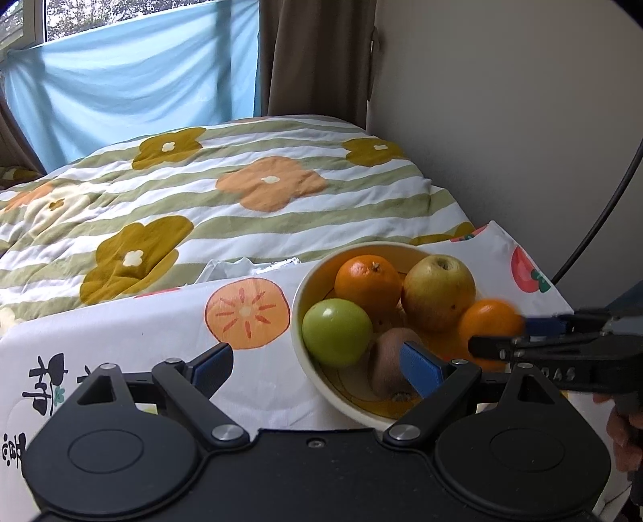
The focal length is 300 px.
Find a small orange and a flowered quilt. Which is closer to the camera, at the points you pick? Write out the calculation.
Small orange: pixel (369, 281), depth: about 25.1 cm
Flowered quilt: pixel (135, 218), depth: about 65.3 cm
Depths: 25.1 < 65.3
Closer: small orange
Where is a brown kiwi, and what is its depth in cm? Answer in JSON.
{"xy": [387, 381], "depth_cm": 20.7}
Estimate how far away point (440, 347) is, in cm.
25.2
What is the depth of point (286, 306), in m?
0.29
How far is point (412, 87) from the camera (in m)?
0.96
